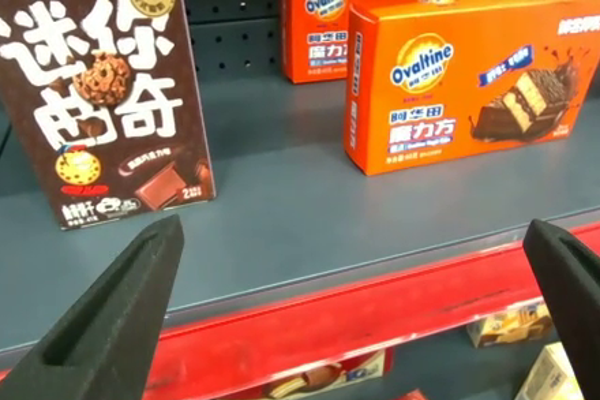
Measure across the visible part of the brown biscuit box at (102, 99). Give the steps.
Real span ≈ 9.2 cm
Opposite edges: (10, 115), (197, 84)
Span in pixels = √((197 − 10)² + (115 − 84)²) = 190 px
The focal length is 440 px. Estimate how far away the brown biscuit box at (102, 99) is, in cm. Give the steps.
Distance from the camera = focal length × real span / span in pixels = 440 × 9.2 / 190 = 21.3 cm
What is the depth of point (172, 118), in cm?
24.8
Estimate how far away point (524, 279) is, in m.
0.267
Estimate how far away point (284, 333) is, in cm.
22.9
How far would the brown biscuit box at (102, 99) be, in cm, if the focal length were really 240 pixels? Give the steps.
Distance from the camera = focal length × real span / span in pixels = 240 × 9.2 / 190 = 11.6 cm
